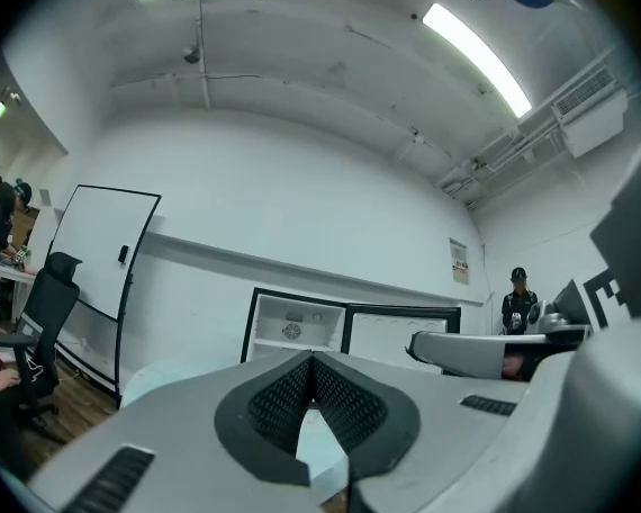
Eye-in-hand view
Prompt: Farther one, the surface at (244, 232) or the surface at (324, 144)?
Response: the surface at (324, 144)

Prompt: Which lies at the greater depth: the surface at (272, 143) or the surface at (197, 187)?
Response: the surface at (272, 143)

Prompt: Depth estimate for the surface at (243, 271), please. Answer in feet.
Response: 4.0 feet

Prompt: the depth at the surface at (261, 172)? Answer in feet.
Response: 4.4 feet

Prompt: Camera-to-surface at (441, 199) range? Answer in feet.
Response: 6.6 feet

